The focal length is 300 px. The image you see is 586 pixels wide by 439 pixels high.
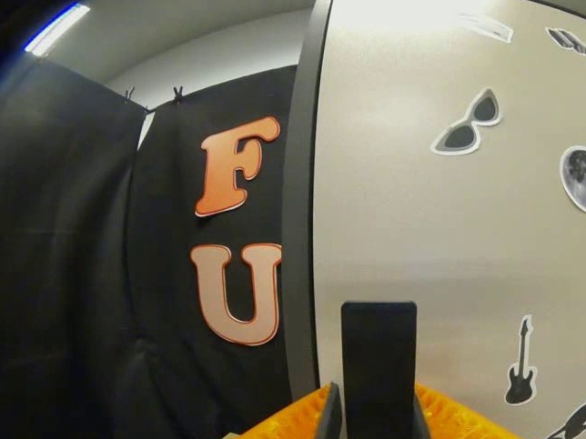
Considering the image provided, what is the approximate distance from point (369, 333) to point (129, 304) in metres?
0.987

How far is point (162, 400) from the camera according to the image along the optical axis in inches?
29.73

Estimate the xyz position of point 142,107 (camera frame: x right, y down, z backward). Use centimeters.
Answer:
(-67.0, -55.7, -106.6)

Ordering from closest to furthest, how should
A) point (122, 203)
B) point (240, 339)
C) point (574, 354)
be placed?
point (574, 354)
point (240, 339)
point (122, 203)

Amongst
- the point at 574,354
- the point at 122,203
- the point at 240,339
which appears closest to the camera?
the point at 574,354

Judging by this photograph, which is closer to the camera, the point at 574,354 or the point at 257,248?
the point at 574,354

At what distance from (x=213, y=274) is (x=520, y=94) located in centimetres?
77.4

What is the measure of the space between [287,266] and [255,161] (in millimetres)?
667

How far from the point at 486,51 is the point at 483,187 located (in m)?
0.126

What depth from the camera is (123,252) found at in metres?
0.909

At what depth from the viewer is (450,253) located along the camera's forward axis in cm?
13.2

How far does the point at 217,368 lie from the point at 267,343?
20.7 centimetres

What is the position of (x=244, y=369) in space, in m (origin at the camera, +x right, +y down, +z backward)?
(-0.152, 0.441, -0.693)

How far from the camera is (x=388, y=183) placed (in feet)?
0.488

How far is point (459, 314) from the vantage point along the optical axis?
0.124m

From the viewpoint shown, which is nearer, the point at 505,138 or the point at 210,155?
the point at 505,138

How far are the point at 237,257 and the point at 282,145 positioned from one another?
1.126 feet

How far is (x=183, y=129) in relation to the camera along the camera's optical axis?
0.946 m

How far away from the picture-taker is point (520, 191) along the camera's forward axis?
12.4 cm

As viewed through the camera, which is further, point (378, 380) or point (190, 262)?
point (190, 262)

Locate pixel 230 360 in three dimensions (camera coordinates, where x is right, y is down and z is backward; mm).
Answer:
(-191, 420, -714)

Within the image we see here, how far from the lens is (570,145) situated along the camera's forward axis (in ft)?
0.377

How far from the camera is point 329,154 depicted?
6.39 inches
